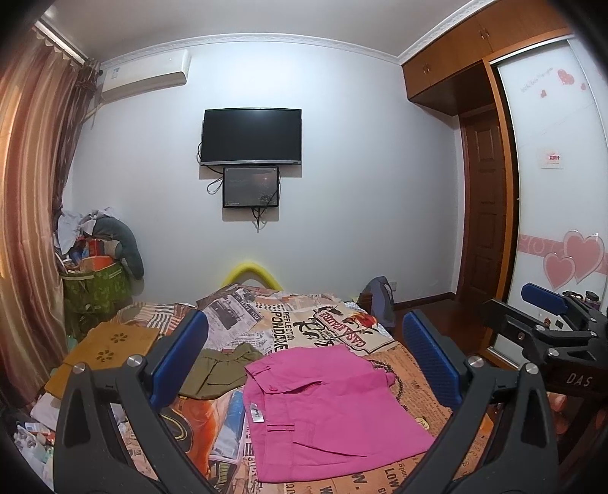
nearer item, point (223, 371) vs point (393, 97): point (223, 371)
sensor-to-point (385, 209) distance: 189 cm
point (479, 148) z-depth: 169 cm
